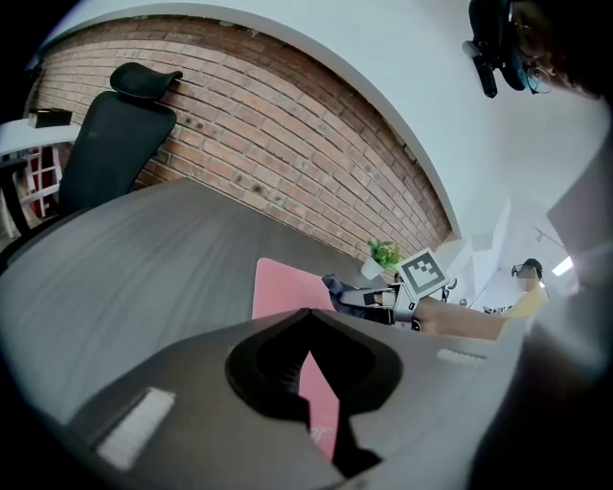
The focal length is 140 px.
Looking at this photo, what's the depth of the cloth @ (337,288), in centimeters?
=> 26.6 cm.
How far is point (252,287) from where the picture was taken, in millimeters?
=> 260 mm.
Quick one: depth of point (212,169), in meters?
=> 0.488 m.
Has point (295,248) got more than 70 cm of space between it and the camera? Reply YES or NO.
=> NO.
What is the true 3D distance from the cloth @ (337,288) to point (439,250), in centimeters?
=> 141.8 cm.
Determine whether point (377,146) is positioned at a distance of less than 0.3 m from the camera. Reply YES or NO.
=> NO.
